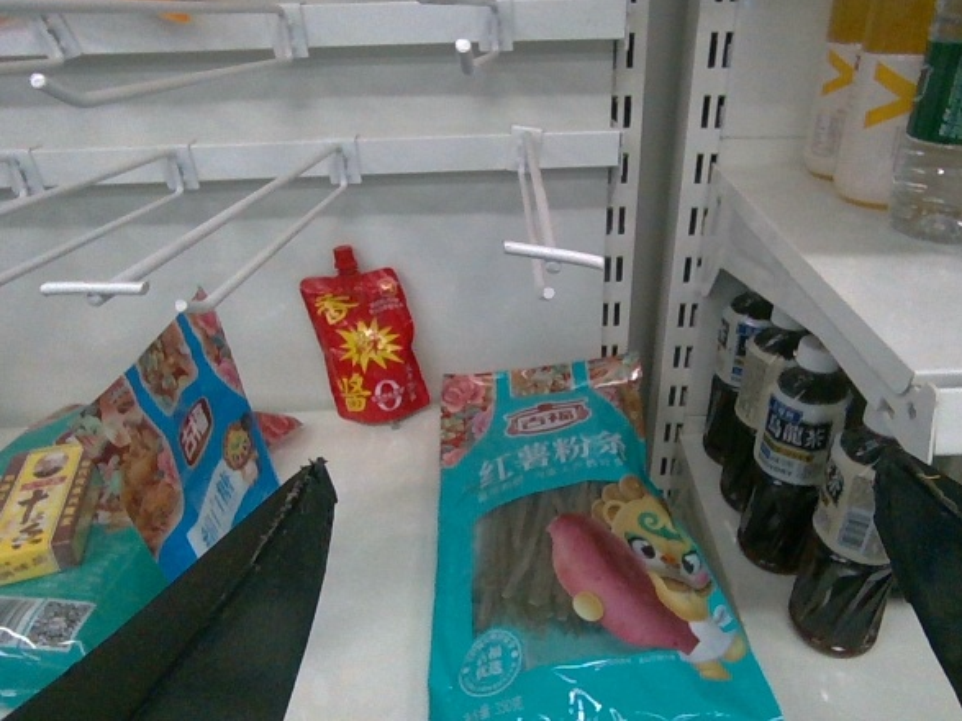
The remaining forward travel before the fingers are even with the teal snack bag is 21.8 centimetres.
